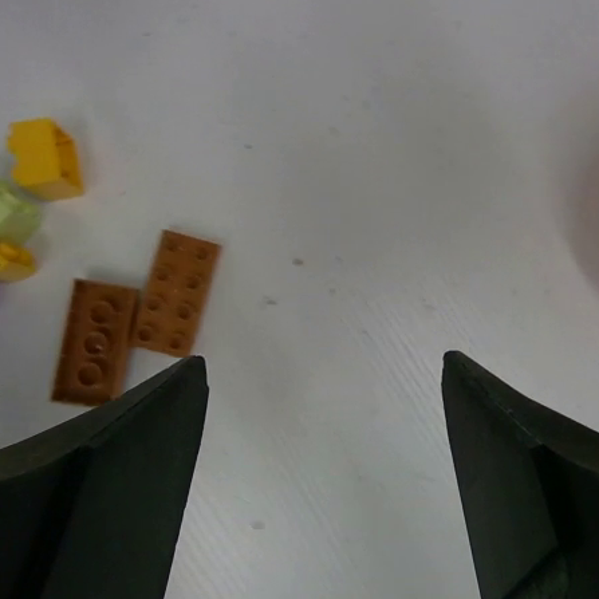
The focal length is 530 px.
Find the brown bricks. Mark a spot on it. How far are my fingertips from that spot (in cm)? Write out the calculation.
Where the fingertips would meet: at (324, 365), depth ≈ 14.9 cm
Brown bricks: at (177, 292), depth ≈ 27.7 cm
Forward = object depth - fingertip depth = 27.7 - 14.9 = 12.8 cm
Right of the fingertips ≈ -8.1 cm
Down from the fingertips ≈ -2.2 cm
Total distance = sqrt(forward^2 + right^2 + down^2) = sqrt(12.8^2 + (-8.1)^2 + (-2.2)^2) = 15.3 cm
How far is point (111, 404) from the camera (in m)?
0.11
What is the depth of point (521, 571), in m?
0.08
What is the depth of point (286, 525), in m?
0.28
